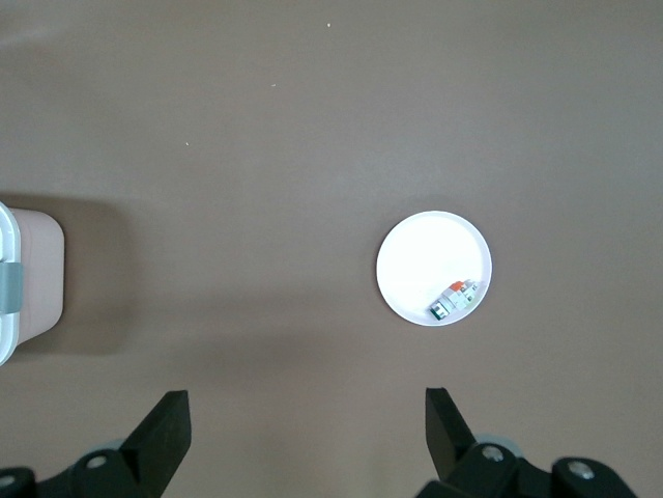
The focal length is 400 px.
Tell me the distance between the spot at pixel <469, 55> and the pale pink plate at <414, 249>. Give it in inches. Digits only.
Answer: 12.6
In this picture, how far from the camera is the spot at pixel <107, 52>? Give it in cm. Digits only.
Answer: 63.5
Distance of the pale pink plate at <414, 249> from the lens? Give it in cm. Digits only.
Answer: 64.8
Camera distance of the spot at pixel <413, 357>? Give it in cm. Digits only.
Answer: 66.5
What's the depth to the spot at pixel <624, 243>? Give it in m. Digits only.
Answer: 0.654
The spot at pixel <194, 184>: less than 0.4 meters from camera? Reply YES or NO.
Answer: NO.
